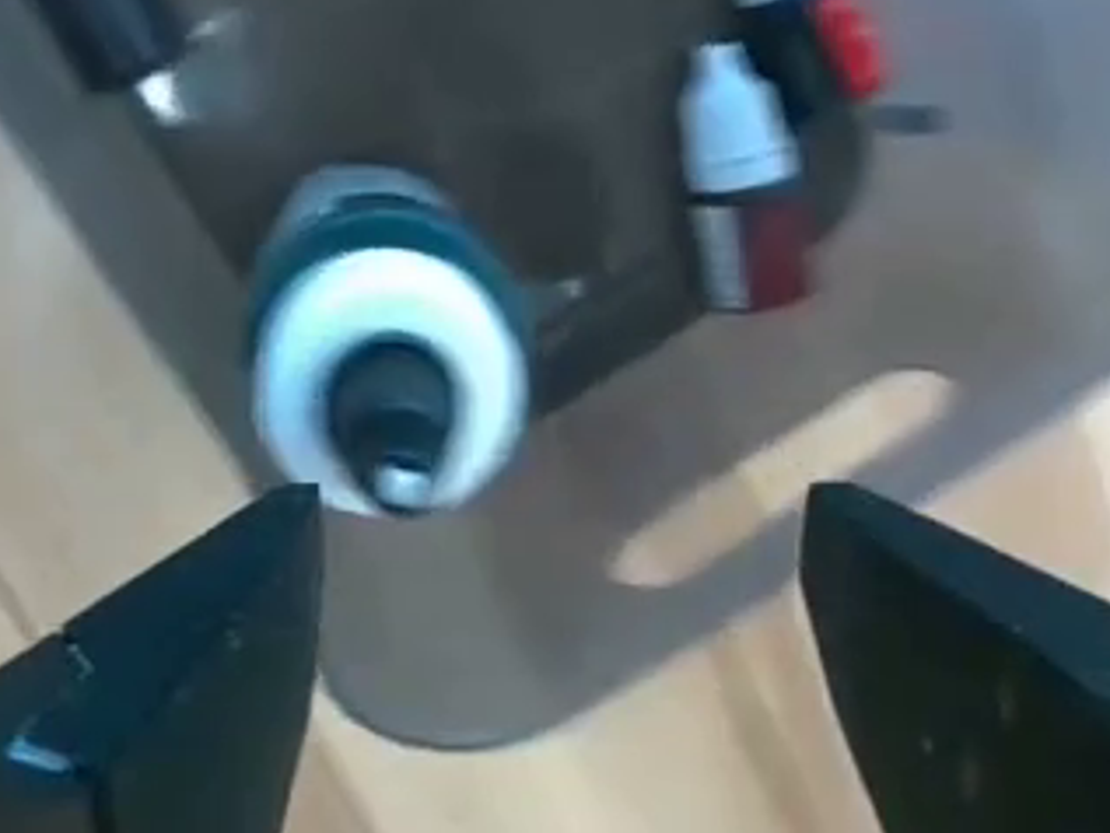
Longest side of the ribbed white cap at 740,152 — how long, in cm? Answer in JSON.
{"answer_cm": 2.5}
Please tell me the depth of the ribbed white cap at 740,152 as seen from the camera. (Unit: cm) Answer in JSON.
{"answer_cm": 20.3}
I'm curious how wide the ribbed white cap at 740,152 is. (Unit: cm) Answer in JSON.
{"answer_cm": 1.8}
